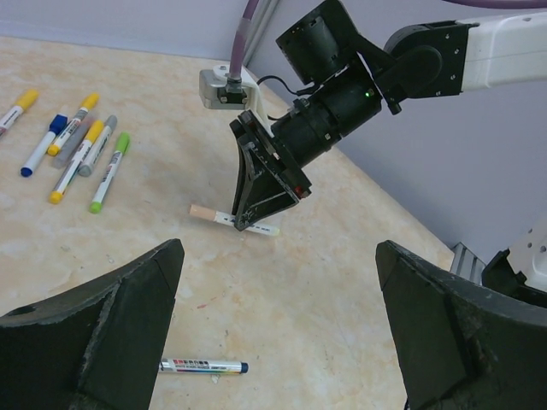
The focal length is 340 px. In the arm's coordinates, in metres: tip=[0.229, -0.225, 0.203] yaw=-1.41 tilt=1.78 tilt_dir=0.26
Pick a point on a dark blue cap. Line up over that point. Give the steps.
Dark blue cap: pixel (60, 121)
Spot straight below the gripper: (167, 409)
Gap right in the image ≈ -0.211 m
Gap up in the image ≈ 0.257 m
Image right, in the arm's axes = (cos(yaw), sin(yaw)) = (cos(-1.41), sin(-1.41)) = (0.160, -0.987)
Image up, in the arm's axes = (-sin(yaw), cos(yaw)) = (0.987, 0.160)
Move = gap right · image right + gap up · image up = -0.211 · (0.160, -0.987) + 0.257 · (0.987, 0.160) = (0.220, 0.249) m
New position = tip + move = (0.229, -0.225) + (0.220, 0.249) = (0.449, 0.024) m
Distance to move = √(0.220² + 0.249²) = 0.332 m
Lined up before moving (within 0.02 m)? 0.332 ≥ 0.02, so no
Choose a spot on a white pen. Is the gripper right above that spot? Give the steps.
White pen: pixel (202, 213)
Spot straight below the gripper: (167, 409)
Gap right in the image ≈ -0.023 m, ignoring height (the point only appears right of the landing spot because of the viewpoint)
Gap up in the image ≈ 0.192 m
Image right, in the arm's axes = (cos(yaw), sin(yaw)) = (cos(-1.41), sin(-1.41)) = (0.160, -0.987)
Image up, in the arm's axes = (-sin(yaw), cos(yaw)) = (0.987, 0.160)
Move = gap right · image right + gap up · image up = -0.023 · (0.160, -0.987) + 0.192 · (0.987, 0.160) = (0.186, 0.053) m
New position = tip + move = (0.229, -0.225) + (0.186, 0.053) = (0.415, -0.172) m
Distance to move = √(0.186² + 0.053²) = 0.193 m
Lined up (within 0.02 m)? 0.193 ≥ 0.02, so no
